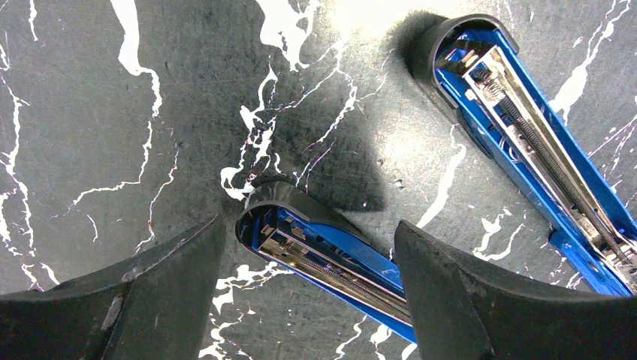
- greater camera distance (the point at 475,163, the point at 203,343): The point at 203,343
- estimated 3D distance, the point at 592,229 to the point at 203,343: 21.6 cm
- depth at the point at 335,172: 14.8 cm
